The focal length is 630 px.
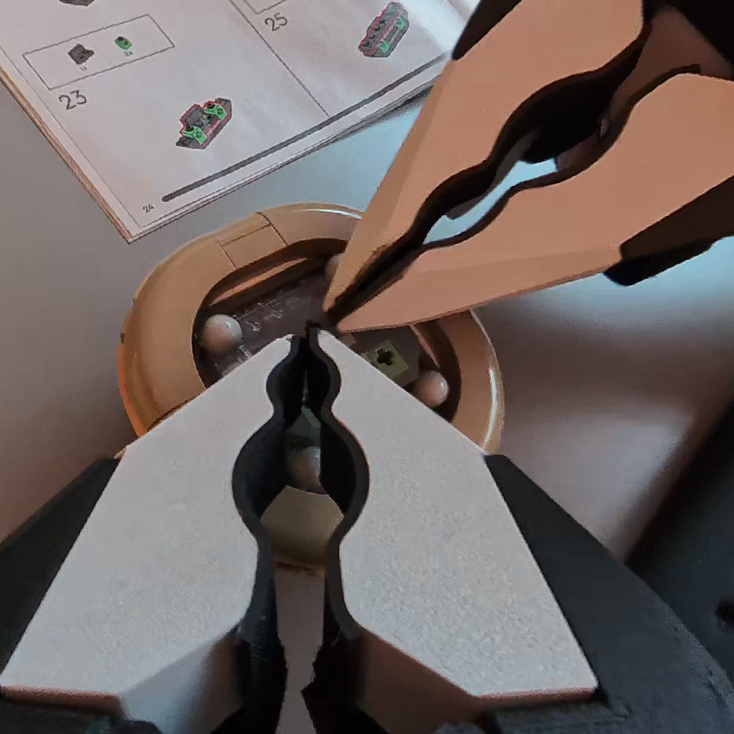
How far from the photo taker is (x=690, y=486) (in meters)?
0.242

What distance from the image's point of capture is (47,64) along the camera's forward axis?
228 mm

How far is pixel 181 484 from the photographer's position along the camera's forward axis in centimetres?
8.8

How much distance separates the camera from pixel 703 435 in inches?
10.44

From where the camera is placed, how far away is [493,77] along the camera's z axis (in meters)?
0.149

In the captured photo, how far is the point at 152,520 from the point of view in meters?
0.082

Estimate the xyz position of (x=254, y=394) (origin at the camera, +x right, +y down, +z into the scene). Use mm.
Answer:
(-21, 6, 109)

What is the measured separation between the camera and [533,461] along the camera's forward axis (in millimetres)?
233

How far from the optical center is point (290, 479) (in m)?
0.146

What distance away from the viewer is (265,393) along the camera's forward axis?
110mm
